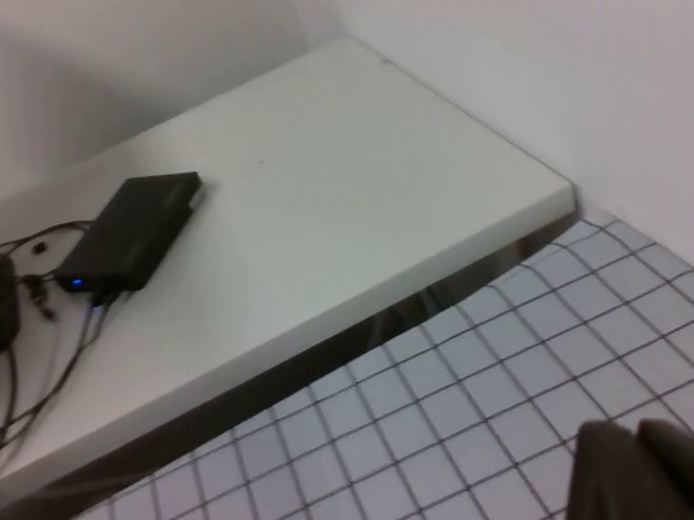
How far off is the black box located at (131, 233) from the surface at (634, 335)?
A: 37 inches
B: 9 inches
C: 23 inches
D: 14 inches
C
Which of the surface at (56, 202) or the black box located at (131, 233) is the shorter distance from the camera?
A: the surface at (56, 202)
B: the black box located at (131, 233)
B
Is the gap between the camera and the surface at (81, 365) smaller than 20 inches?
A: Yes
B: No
B
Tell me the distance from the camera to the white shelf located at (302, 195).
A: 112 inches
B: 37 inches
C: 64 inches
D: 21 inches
B
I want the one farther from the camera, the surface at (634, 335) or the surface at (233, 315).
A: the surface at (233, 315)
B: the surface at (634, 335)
A
